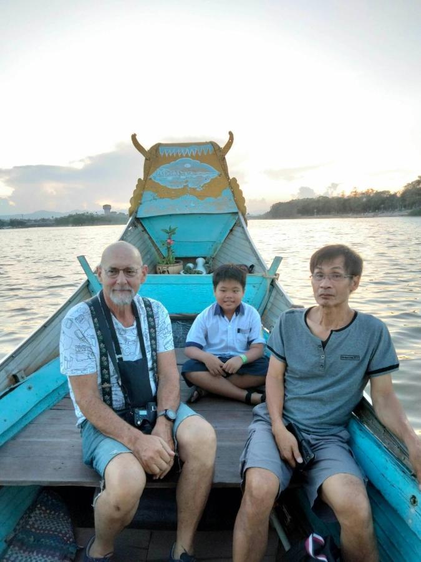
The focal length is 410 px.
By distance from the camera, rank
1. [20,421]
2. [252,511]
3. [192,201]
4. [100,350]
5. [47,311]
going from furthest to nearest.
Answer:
[47,311], [192,201], [20,421], [100,350], [252,511]

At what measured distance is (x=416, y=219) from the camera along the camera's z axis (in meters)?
47.4

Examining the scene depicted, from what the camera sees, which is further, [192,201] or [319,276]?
[192,201]

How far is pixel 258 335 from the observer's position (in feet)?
9.09

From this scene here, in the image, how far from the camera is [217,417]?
7.88 feet

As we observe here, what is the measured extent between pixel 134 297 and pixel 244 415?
1025 mm

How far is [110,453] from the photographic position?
1.61m

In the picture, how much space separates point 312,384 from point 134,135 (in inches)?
215

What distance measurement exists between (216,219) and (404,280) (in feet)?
18.8

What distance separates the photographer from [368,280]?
994cm

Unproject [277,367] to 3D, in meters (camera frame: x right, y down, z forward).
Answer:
(0.30, 0.39, 1.85)

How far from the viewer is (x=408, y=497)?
1401mm

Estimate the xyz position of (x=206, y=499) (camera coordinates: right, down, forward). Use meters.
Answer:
(-0.02, 0.89, 1.68)

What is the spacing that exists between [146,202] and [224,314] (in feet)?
12.5

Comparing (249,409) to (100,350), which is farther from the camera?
(249,409)

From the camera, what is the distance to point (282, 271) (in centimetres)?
1327

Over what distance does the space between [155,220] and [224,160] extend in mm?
1401

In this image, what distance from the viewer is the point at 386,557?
157 centimetres

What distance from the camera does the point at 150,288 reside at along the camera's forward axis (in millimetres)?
3982

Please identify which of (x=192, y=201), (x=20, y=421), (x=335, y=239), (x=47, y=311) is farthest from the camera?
(x=335, y=239)

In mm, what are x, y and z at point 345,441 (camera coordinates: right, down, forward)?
(574, 679, 1747)

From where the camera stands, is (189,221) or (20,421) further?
(189,221)

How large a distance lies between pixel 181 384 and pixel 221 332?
543mm
